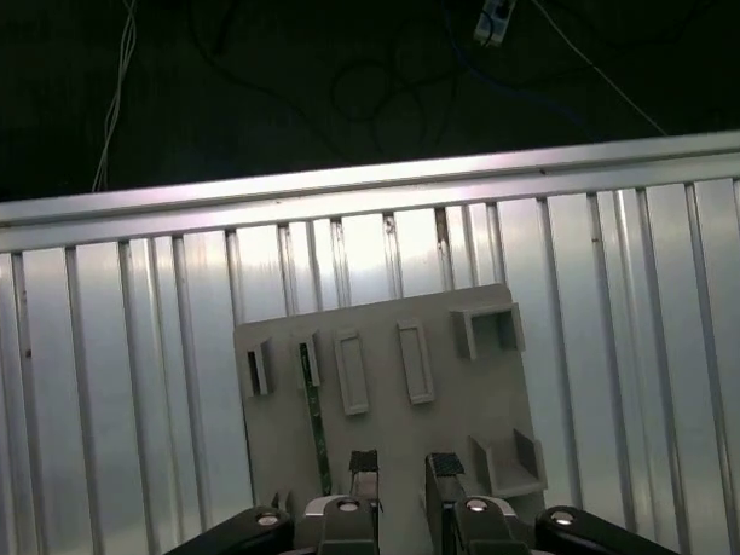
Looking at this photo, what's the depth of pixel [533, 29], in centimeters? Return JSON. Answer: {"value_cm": 123.4}
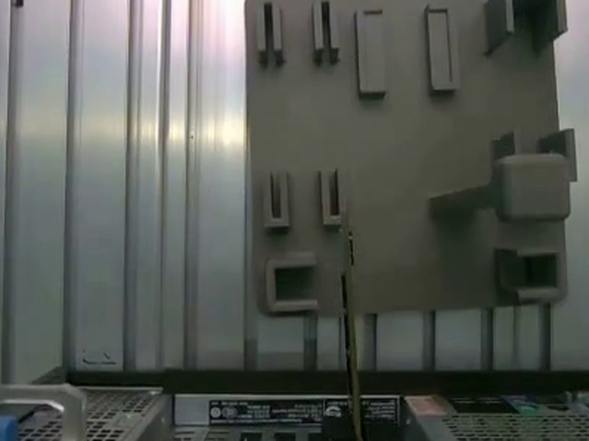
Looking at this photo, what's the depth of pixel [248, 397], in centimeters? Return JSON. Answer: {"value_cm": 37.0}
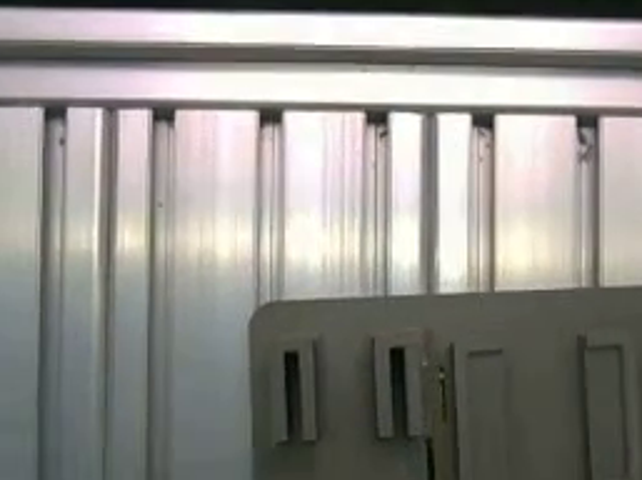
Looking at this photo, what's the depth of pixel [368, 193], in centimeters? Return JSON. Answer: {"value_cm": 37.5}
